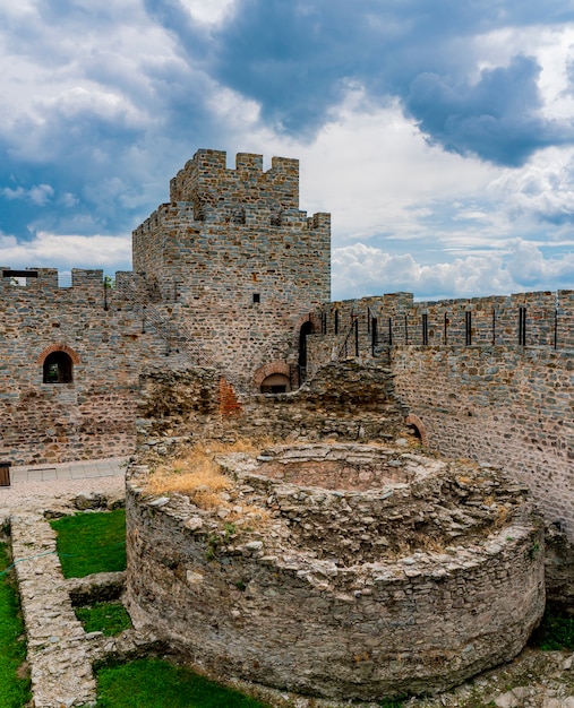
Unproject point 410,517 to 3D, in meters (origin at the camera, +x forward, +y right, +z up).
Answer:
(8.27, 1.60, -2.12)

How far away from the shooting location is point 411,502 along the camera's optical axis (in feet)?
27.8

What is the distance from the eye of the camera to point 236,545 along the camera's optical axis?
7156mm

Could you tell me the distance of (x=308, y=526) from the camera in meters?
8.02

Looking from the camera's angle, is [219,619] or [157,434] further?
[157,434]

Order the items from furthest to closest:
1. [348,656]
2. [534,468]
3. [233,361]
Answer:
[233,361] → [534,468] → [348,656]

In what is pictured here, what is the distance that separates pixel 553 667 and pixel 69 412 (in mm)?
13660

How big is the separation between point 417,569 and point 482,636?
122cm

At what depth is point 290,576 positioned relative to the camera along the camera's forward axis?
268 inches

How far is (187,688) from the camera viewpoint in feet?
23.2

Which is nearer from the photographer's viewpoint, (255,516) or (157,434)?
(255,516)

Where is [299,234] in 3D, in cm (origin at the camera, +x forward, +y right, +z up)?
(2073, 41, 389)

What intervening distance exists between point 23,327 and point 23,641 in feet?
34.7

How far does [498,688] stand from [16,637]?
6024 mm

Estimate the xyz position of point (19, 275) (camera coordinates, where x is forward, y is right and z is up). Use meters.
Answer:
(17.25, -7.23, 2.13)

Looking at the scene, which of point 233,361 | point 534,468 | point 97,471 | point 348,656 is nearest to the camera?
point 348,656

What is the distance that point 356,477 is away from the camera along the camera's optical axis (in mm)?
10336

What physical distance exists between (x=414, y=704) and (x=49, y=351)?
13.7m

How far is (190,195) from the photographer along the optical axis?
67.5ft

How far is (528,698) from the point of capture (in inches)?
279

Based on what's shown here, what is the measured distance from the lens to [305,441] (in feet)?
39.7

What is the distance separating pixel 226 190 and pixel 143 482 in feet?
42.7
